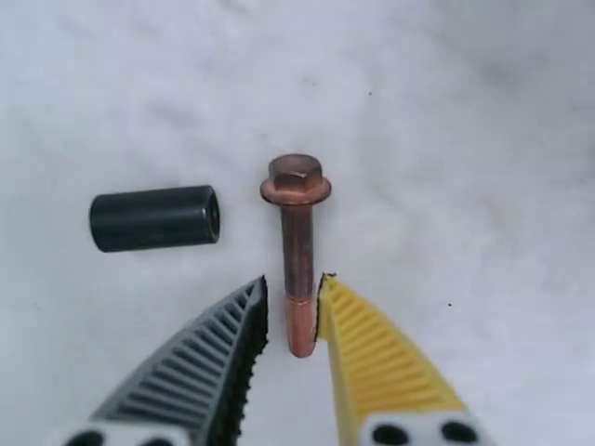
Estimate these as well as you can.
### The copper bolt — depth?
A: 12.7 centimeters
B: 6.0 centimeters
A

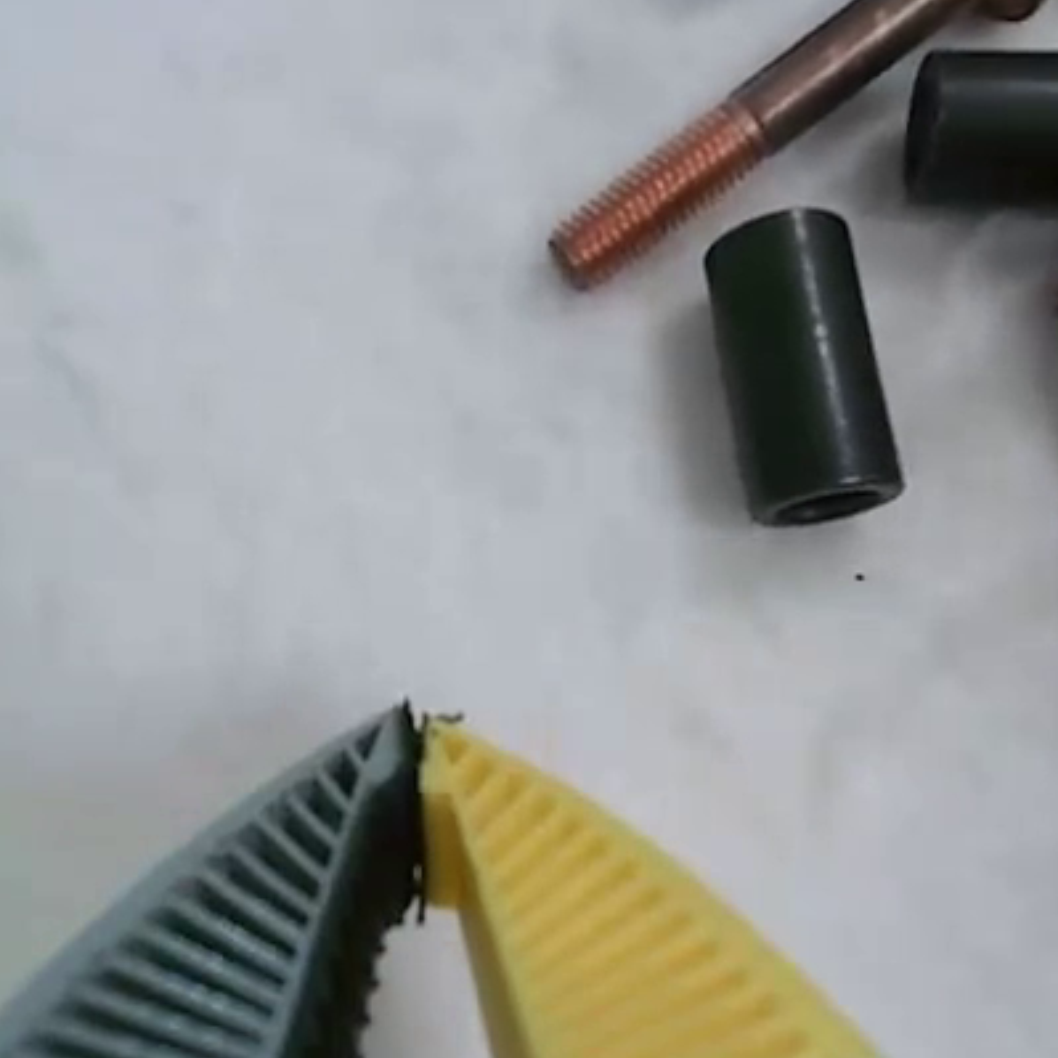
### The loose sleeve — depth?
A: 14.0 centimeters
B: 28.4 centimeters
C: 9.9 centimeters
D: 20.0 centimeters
A

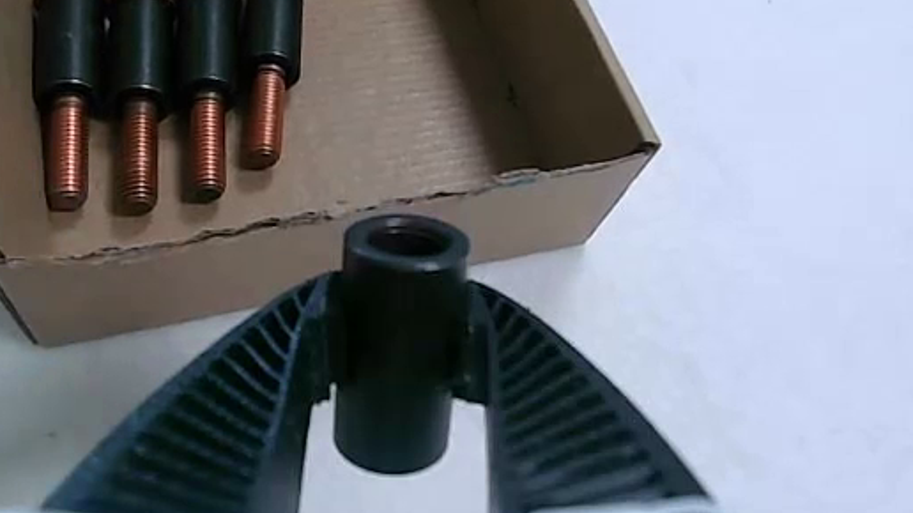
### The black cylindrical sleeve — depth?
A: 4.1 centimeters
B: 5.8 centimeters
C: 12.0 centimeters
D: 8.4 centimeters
C

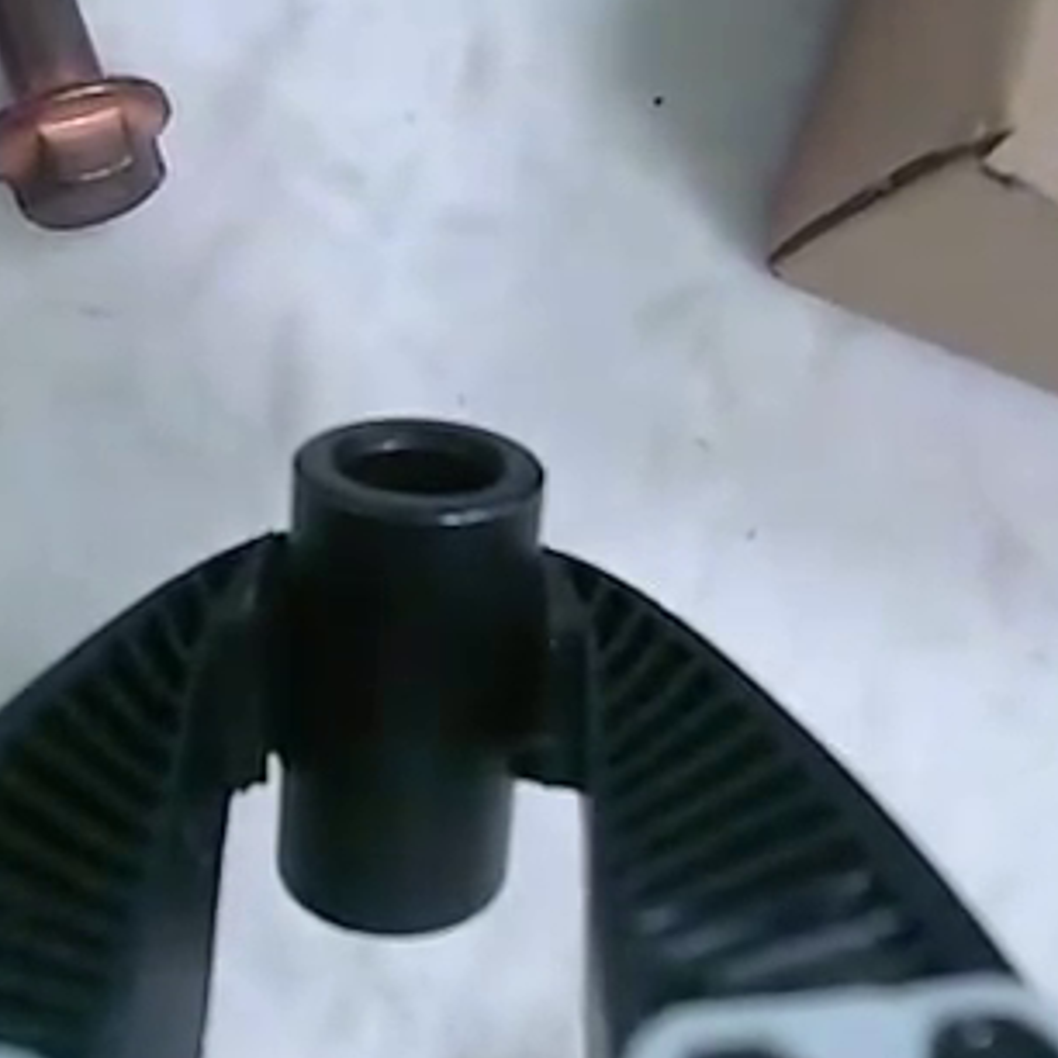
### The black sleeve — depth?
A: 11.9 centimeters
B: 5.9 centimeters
A

